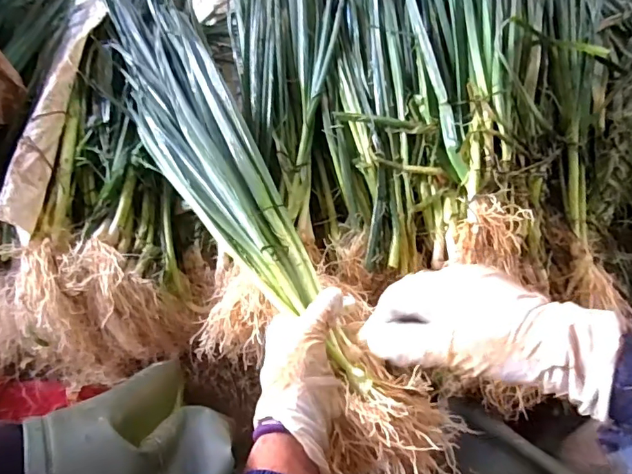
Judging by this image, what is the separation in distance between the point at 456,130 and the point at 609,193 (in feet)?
0.751

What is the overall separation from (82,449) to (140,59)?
23.59 inches

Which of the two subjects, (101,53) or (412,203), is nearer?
(412,203)

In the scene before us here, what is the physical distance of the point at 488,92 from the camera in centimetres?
58.9

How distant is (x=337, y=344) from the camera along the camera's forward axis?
42.3cm

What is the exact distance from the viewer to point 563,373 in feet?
0.951

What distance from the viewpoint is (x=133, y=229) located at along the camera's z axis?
63.2 centimetres

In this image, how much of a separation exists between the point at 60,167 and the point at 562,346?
604mm

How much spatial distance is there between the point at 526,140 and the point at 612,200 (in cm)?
16.2

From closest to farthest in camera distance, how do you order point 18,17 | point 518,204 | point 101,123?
point 518,204 → point 101,123 → point 18,17

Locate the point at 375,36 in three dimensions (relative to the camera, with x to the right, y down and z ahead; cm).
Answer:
(8.0, -27.2, 67.8)

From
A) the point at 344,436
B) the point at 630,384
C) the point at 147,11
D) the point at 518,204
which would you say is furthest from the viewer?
the point at 147,11

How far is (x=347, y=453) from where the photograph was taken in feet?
1.210

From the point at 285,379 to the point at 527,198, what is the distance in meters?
0.356

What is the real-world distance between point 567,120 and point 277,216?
1.270 ft

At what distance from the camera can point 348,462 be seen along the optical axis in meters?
0.366

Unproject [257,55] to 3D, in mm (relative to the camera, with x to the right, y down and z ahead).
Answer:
(-81, -251, 683)

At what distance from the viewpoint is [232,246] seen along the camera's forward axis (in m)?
0.473

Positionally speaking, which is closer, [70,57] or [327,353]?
[327,353]

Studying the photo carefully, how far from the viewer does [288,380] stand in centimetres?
36.1

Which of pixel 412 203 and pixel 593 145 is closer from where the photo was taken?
pixel 412 203

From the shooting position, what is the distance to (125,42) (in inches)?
29.46

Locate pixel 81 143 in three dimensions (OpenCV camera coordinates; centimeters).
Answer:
(-31.6, -12.6, 66.1)
